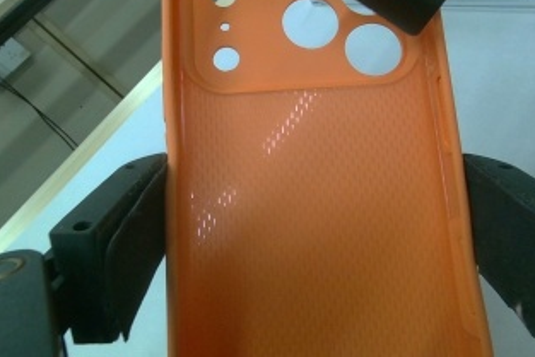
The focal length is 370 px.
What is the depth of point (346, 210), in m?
0.091
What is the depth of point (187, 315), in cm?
8.5
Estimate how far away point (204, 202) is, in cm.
9.0
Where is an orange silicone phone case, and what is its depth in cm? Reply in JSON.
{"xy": [320, 250], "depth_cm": 8.9}
